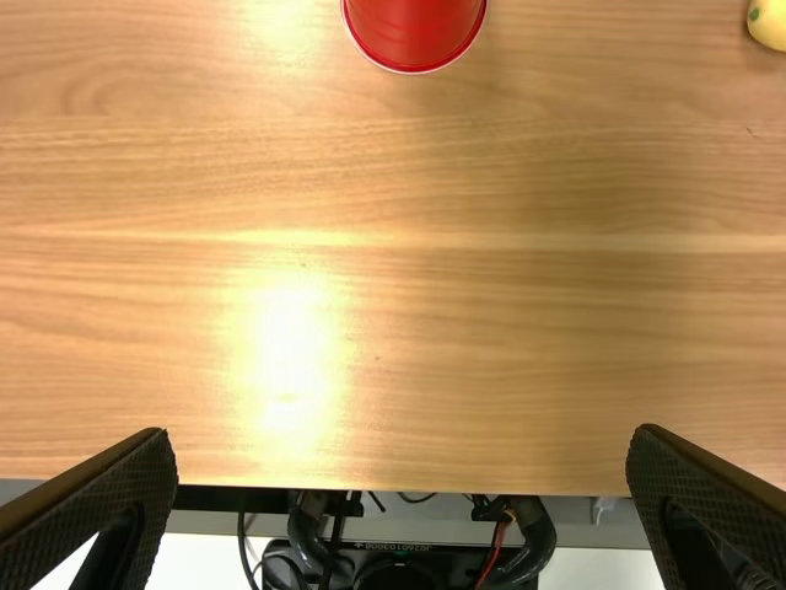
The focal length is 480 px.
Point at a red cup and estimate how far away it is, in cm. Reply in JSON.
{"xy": [405, 36], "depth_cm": 27.7}
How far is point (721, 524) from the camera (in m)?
0.061
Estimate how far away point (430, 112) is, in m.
0.318
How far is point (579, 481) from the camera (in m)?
0.339
